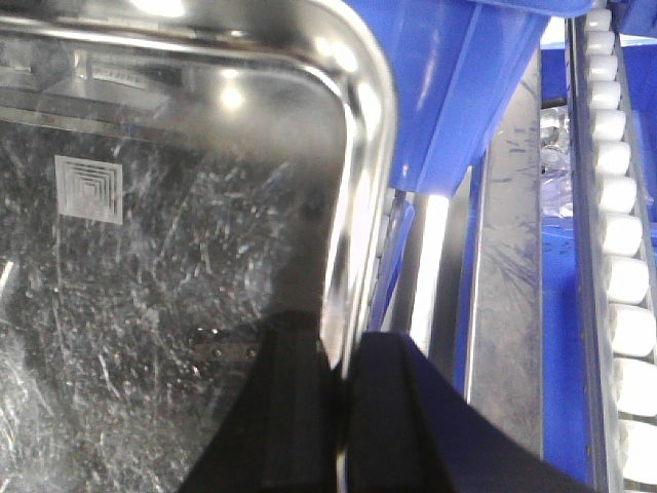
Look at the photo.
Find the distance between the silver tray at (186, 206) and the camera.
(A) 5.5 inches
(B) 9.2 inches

A

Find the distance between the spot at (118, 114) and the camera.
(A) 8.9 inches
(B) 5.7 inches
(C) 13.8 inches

B

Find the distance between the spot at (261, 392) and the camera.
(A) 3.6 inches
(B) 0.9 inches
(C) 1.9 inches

A

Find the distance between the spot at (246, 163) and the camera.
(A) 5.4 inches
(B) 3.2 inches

A

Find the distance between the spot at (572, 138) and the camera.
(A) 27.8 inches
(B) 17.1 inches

B

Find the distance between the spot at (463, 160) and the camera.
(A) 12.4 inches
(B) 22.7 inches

A

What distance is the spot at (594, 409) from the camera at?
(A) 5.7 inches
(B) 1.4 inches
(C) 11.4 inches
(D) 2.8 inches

C

